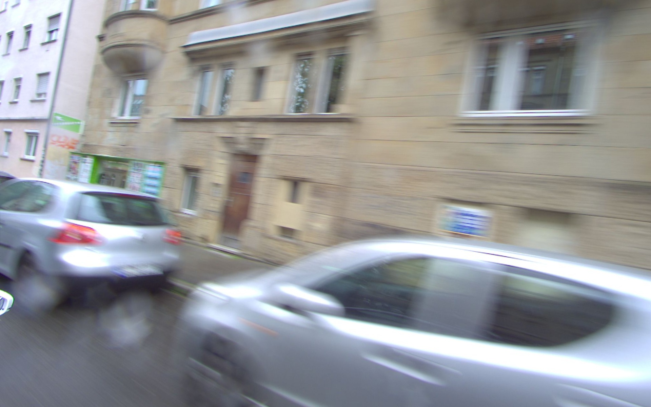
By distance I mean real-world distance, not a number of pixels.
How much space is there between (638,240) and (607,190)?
0.74 m

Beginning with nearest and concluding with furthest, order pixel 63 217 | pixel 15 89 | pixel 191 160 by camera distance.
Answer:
pixel 63 217, pixel 191 160, pixel 15 89

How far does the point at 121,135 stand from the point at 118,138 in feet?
0.70

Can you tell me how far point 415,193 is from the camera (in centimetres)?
623

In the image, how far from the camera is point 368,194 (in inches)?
263

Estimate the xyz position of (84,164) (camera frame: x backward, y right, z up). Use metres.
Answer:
(-12.39, -8.96, 1.71)

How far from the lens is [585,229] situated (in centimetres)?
490

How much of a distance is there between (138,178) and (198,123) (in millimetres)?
2931

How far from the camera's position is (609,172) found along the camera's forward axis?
486 cm

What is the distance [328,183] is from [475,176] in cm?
285

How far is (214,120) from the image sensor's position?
29.7ft

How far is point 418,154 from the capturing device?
633cm

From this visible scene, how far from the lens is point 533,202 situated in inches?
206

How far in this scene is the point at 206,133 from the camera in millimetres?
9190

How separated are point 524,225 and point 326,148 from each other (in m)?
3.97

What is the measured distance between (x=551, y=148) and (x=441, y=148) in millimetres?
1684

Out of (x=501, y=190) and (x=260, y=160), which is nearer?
(x=501, y=190)

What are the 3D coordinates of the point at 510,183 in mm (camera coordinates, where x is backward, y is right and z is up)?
(-5436, 2979, 452)

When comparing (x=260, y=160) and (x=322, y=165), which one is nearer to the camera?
(x=322, y=165)

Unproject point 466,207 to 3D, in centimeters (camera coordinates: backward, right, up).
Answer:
(-585, 244, 8)

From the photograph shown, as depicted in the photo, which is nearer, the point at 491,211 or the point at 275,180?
the point at 491,211

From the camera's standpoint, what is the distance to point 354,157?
6998 mm

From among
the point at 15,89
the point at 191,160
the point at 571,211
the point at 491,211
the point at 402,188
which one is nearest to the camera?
the point at 571,211
